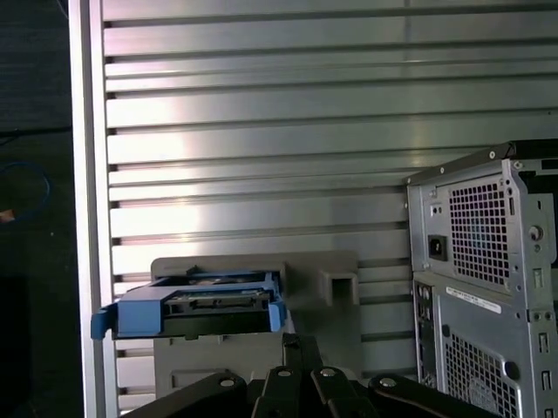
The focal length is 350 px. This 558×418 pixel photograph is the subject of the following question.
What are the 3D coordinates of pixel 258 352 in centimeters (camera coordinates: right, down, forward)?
(-2.2, 14.5, 35.9)

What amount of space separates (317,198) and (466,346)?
191mm

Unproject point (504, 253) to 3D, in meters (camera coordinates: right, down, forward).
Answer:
(0.158, 0.029, 0.239)

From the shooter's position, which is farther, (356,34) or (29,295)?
(29,295)

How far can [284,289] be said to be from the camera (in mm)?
349

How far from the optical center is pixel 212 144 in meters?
0.373

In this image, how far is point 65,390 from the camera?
114.8cm

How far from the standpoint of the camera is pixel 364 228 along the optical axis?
0.374 meters

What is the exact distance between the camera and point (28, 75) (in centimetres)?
120.2

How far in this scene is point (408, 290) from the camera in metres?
0.372

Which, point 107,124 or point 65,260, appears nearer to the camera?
point 107,124

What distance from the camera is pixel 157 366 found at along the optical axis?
35.5 cm

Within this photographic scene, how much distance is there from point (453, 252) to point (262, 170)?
0.203 metres

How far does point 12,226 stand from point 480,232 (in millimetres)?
1405

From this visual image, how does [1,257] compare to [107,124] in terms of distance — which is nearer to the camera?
[107,124]

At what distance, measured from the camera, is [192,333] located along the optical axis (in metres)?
0.213

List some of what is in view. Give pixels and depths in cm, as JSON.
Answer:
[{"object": "disk", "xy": [201, 304], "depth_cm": 21.7}]

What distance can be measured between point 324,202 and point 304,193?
2.4 cm
